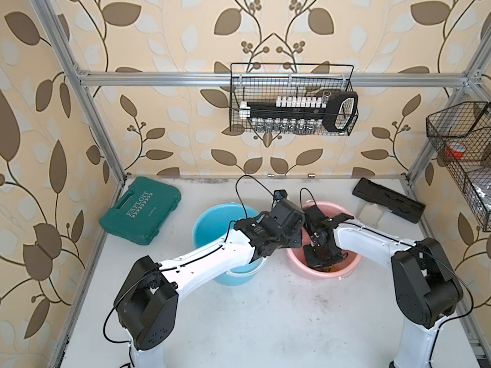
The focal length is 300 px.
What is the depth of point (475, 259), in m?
0.936
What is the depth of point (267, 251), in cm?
62.0
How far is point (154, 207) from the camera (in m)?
1.063
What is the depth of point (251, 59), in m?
0.906
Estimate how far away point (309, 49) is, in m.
0.879
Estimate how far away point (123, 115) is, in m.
1.050
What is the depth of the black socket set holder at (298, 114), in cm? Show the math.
True size ≈ 10.4 cm
Endpoints: (298, 132), (299, 96)
Size in pixels = √((299 − 298)² + (132 − 96)²) = 36 px
Distance = focal length × true size ÷ size in pixels = 300 × 10.4 ÷ 36 = 86.7 cm
